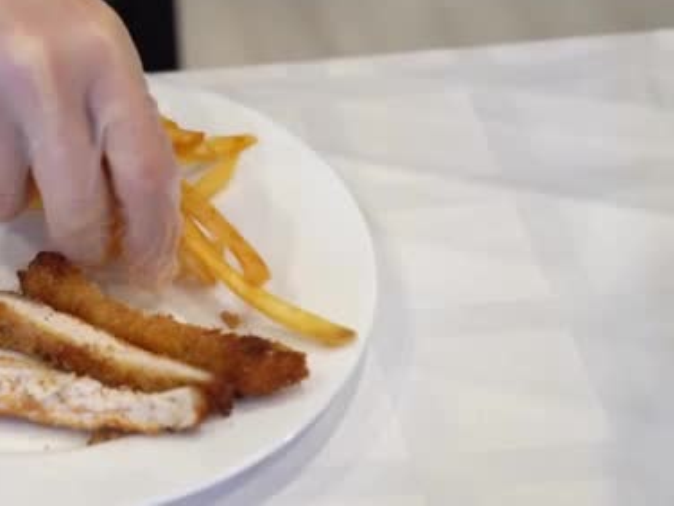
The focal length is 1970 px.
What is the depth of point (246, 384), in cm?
67.6
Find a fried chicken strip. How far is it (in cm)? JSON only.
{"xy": [76, 343], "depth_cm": 70.6}
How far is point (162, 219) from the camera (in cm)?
70.9
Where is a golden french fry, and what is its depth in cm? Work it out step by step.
Location: (269, 298)
Opposite edges: (185, 241), (341, 345)
Size in the image = sqrt((341 - 185)^2 + (345 - 241)^2) = 187 px
Physical size: about 6.7 cm
Depth = focal length * physical size / size in the image = 1970 * 6.7 / 187 = 70.6 cm
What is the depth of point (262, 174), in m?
0.79
